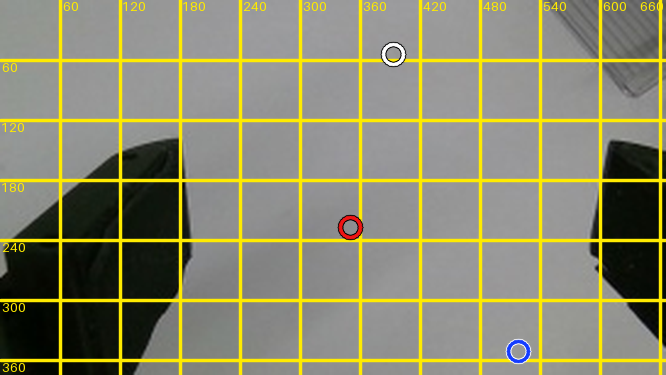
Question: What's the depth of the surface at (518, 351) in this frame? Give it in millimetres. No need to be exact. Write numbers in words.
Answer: Two hundred thirty-three millimetres.

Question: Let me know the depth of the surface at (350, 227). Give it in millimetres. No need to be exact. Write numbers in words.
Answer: Two hundred thirty-six millimetres.

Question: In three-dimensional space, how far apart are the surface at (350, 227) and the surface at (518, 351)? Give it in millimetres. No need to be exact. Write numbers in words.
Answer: Ninety-three millimetres.

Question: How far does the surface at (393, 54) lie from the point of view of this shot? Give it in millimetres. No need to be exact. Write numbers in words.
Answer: Two hundred eighty millimetres.

